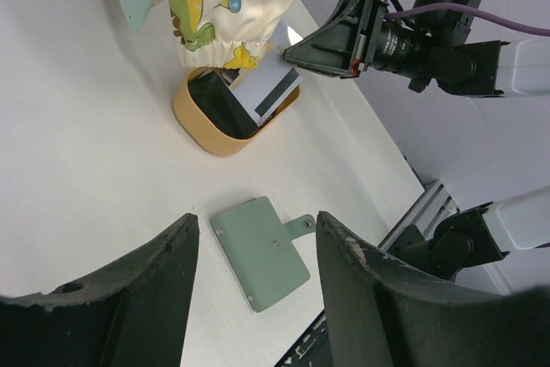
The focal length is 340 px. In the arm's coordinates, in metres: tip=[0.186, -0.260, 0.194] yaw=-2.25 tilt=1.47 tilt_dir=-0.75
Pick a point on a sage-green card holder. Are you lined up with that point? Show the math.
Sage-green card holder: at (256, 239)
Going straight down, the gripper lands at: (130, 302)
Offset right in the image ≈ 0.112 m
Offset up in the image ≈ 0.074 m
Image right, in the arm's axes = (cos(yaw), sin(yaw)) = (cos(-2.25), sin(-2.25)) = (-0.628, -0.778)
Image up, in the arm's axes = (-sin(yaw), cos(yaw)) = (0.778, -0.628)
Move = offset right × image right + offset up × image up = 0.112 × (-0.628, -0.778) + 0.074 × (0.778, -0.628) = (-0.013, -0.134) m
Target = tip + move = (0.186, -0.260) + (-0.013, -0.134) = (0.173, -0.394) m
Distance to move = √((-0.013)² + (-0.134)²) = 0.135 m
Lined up (within 0.02 m)? 0.135 ≥ 0.02, so no
